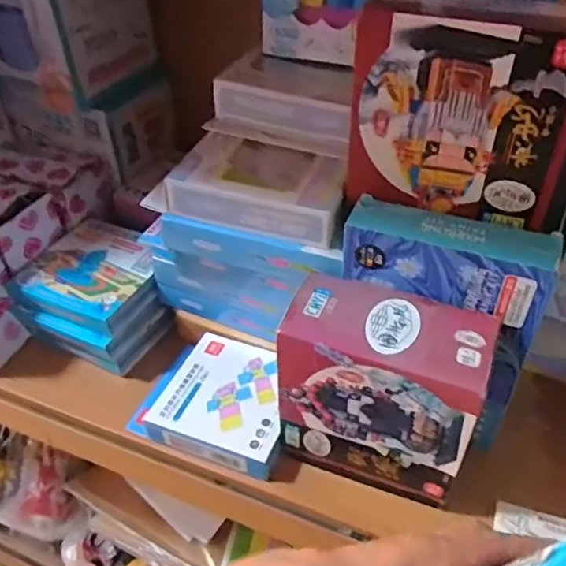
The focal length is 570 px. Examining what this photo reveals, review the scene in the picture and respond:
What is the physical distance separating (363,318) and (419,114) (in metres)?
0.140

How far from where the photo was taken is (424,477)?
418 millimetres

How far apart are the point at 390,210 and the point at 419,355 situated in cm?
10.6

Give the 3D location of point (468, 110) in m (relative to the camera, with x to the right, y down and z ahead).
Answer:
(0.119, -0.110, 0.361)

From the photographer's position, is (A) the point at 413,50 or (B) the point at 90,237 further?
(B) the point at 90,237

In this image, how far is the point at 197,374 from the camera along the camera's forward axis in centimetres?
51.5

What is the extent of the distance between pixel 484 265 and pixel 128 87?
487 millimetres

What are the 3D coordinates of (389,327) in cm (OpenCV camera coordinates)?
(7.2, 3.0, 37.7)

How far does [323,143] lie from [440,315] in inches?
7.53

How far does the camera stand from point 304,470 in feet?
1.522

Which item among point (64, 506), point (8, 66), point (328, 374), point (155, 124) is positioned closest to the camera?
point (328, 374)

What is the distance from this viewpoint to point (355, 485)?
46.5 centimetres

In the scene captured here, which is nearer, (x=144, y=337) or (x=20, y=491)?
(x=144, y=337)

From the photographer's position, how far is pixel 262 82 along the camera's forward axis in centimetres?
50.1

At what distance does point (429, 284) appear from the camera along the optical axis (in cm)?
39.5

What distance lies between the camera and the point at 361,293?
40.1 cm

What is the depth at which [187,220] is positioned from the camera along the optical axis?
0.460 meters

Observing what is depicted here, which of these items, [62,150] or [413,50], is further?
[62,150]

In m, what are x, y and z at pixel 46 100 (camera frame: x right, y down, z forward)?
(-0.254, -0.197, 0.630)

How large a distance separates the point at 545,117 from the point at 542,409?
28.9cm

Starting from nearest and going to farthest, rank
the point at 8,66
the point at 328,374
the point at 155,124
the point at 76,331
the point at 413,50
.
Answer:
the point at 413,50
the point at 328,374
the point at 76,331
the point at 8,66
the point at 155,124

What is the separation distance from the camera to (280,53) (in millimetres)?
530
